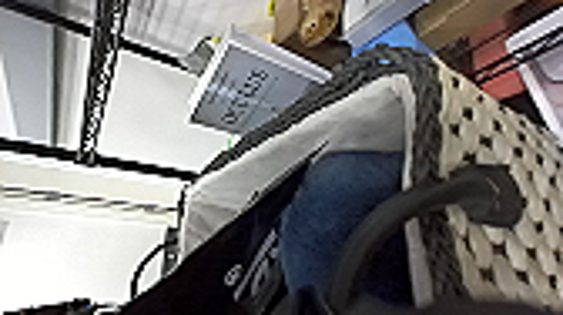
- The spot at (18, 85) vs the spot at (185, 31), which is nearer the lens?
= spot at (185, 31)
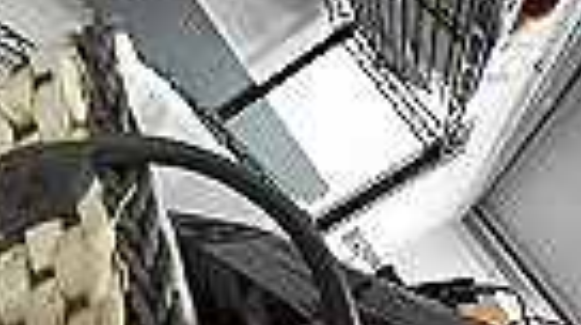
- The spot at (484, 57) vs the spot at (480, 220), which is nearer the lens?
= spot at (484, 57)
